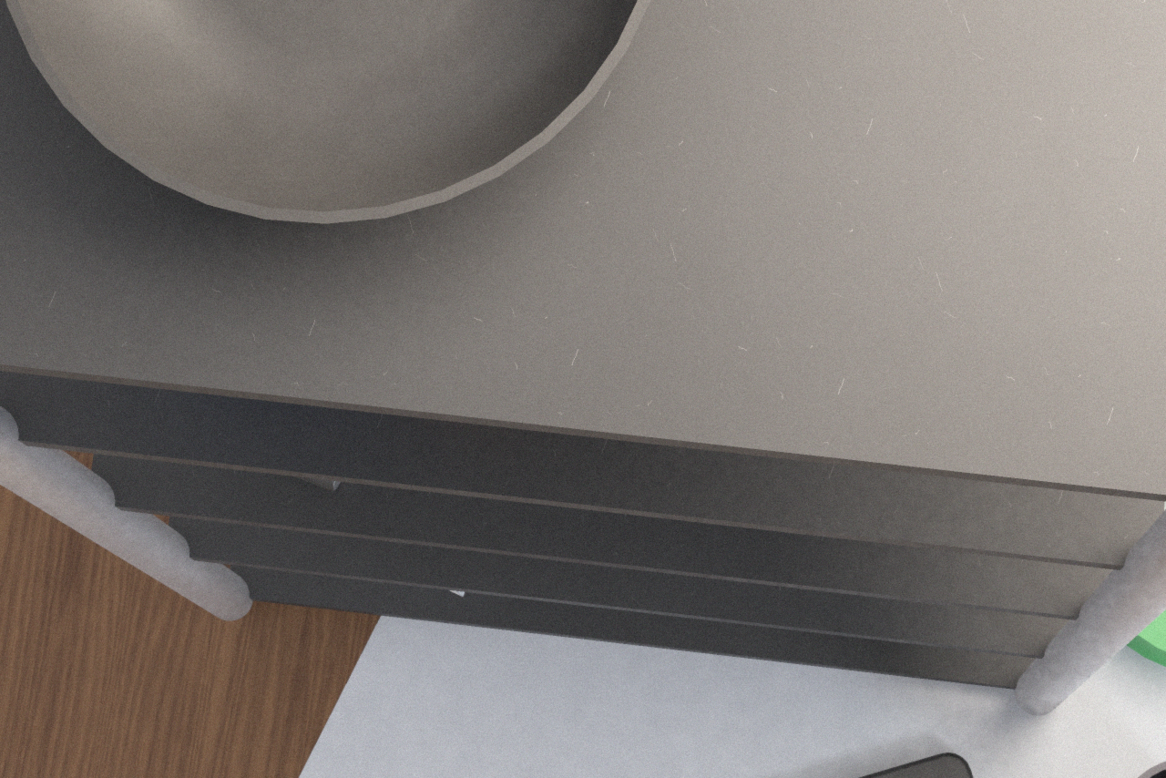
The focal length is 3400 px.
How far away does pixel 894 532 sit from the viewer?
1.008 meters

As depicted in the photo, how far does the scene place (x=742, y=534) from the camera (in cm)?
116.4

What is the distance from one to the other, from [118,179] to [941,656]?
65.8 centimetres

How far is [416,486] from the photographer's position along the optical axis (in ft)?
3.352

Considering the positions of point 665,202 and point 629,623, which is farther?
point 629,623

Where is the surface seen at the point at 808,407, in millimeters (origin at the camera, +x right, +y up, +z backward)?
(57, -5, -862)

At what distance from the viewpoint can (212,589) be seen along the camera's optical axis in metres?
1.396

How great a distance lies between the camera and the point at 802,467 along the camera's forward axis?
1013mm

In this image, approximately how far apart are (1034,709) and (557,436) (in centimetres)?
47.6

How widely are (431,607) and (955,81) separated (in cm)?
64.3

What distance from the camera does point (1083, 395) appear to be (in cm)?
85.9

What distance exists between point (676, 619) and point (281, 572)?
6.81 inches

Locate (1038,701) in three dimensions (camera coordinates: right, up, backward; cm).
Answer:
(18.7, -12.8, -139.6)

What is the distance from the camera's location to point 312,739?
147.8cm

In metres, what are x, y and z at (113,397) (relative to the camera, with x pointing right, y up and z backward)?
(-0.142, -0.003, -1.028)

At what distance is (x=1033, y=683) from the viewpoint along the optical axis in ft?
4.486

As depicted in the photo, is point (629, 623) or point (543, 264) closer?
point (543, 264)

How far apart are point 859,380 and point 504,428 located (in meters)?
0.184

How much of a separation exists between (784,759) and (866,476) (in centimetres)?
47.2

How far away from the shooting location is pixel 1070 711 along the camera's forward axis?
1461 mm
